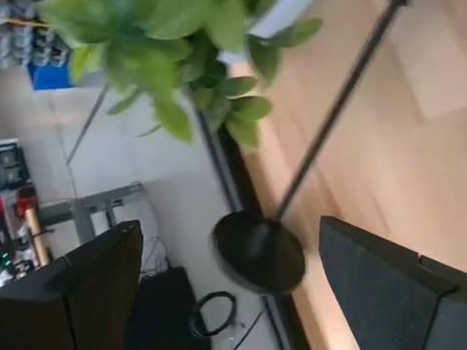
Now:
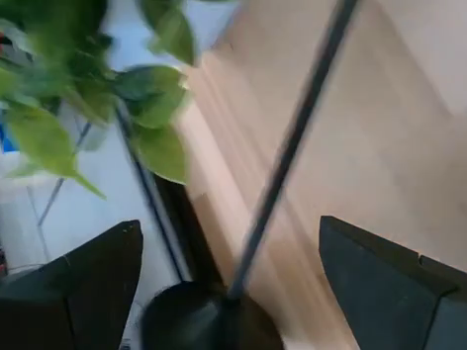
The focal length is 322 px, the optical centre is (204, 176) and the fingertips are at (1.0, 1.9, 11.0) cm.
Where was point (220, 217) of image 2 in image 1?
[266, 170]
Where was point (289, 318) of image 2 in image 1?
[311, 244]
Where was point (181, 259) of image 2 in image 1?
[235, 194]
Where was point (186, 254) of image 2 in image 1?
[238, 192]
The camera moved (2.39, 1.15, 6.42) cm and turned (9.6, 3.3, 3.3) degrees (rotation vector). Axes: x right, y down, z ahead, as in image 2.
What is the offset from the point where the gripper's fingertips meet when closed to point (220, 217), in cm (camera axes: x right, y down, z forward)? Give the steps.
In image 1: (266, 170)
Lens distortion: small
Without the rotation = (266, 170) rotated by (-9.6, -3.3, -3.3) degrees = (249, 221)
Disparity in x = 249 - 220 = 29 px
Pixels from centre = 249 - 204 = 45 px
Depth = (focal length * move right - pixels from centre * move ahead) / disparity = (322 * 2.39 - 45 * 6.42) / 29 = (769.58 - 288.9) / 29 = 480.68 / 29 = 16.6 cm
Right of the camera = (x - centre x) * depth / focal length = (220 - 204) * 16.6 / 322 = 0.8 cm
Down from the camera = (y - centre y) * depth / focal length = (217 - 176) * 16.6 / 322 = 2.1 cm
Offset = (right, down, depth) - fingertips = (0.8, 2.1, 16.6) - (1.0, 1.9, 11.0) = (-0.2, 0.2, 5.6) cm
Between the fingers? no
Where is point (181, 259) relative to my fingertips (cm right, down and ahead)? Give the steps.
In image 1: (235, 194)
Lens distortion: small
Without the rotation = (235, 194) rotated by (-9.6, -3.3, -3.3) degrees = (219, 248)
Disparity in x = 219 - 181 = 38 px
Pixels from centre = 219 - 204 = 15 px
Depth = (focal length * move right - pixels from centre * move ahead) / disparity = (322 * 2.39 - 15 * 6.42) / 38 = (769.58 - 96.3) / 38 = 673.28 / 38 = 17.7 cm
Right of the camera = (x - centre x) * depth / focal length = (181 - 204) * 17.7 / 322 = -1.3 cm
Down from the camera = (y - centre y) * depth / focal length = (259 - 176) * 17.7 / 322 = 4.6 cm
Offset = (right, down, depth) - fingertips = (-1.3, 4.6, 17.7) - (1.0, 1.9, 11.0) = (-2.3, 2.7, 6.7) cm
Between the fingers? no
